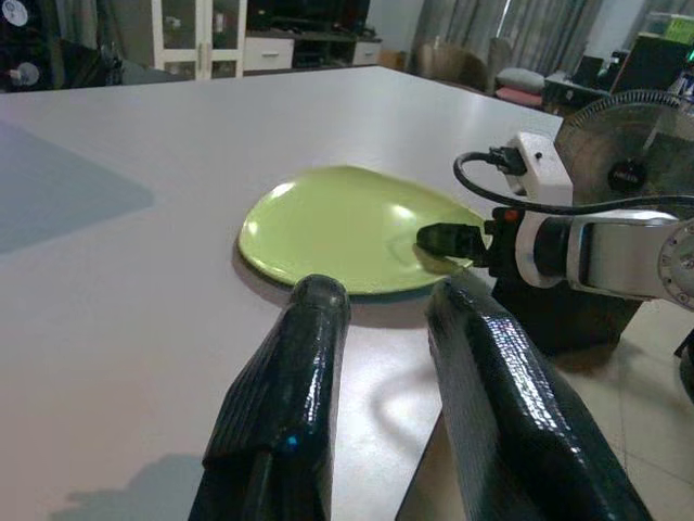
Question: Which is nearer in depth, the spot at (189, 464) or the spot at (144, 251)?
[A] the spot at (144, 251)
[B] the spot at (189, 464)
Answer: B

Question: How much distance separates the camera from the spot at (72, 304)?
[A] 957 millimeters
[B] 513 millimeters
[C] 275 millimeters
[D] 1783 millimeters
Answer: C

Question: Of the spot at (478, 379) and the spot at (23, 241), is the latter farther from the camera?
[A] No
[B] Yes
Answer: B

